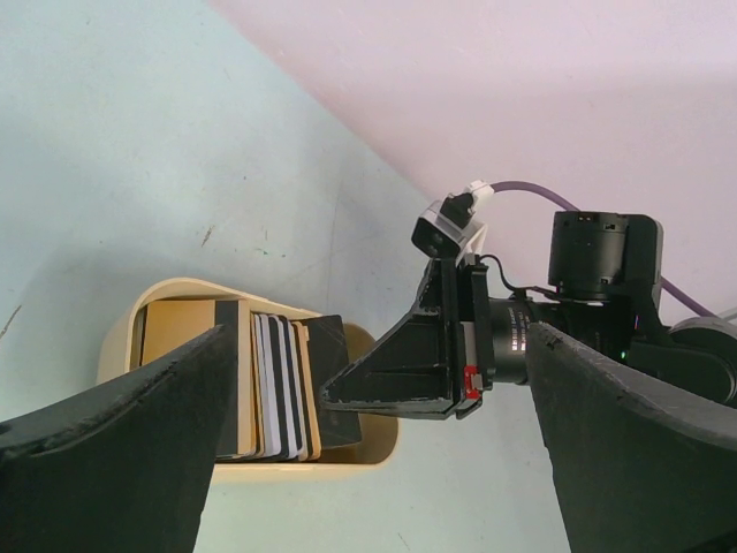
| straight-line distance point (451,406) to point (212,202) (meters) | 0.226 |
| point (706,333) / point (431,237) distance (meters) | 0.187 |
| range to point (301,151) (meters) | 0.487 |
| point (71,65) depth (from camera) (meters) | 0.335 |
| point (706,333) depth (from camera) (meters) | 0.275 |
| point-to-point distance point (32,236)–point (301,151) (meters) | 0.268 |
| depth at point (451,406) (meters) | 0.301 |
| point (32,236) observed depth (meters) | 0.266 |
